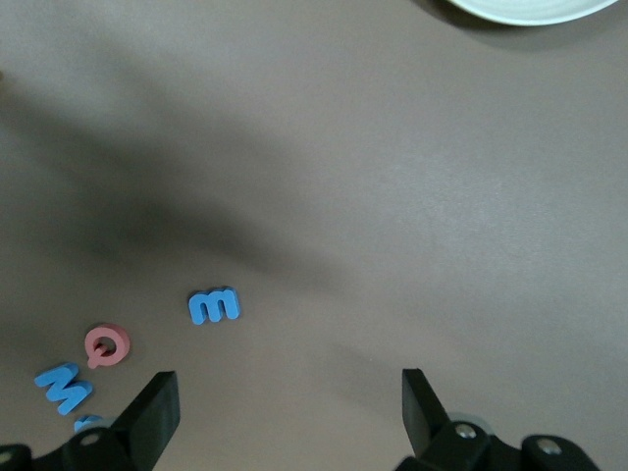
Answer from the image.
1. does the gripper need to shift left to line up with the blue letter at <214, 303>
Yes.
2. If we only count the gripper's forward direction, how far is the blue letter at <214, 303> from the fingertips in mm?
126 mm.
